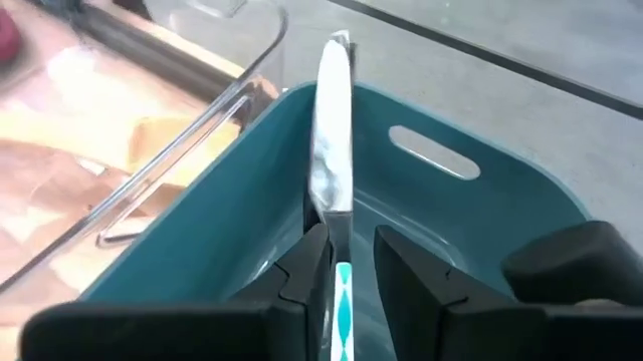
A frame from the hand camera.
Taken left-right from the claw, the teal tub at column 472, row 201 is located 0.065 m right.
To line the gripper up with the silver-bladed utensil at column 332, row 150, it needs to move 0.006 m left.
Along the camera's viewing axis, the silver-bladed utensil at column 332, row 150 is 0.145 m out.
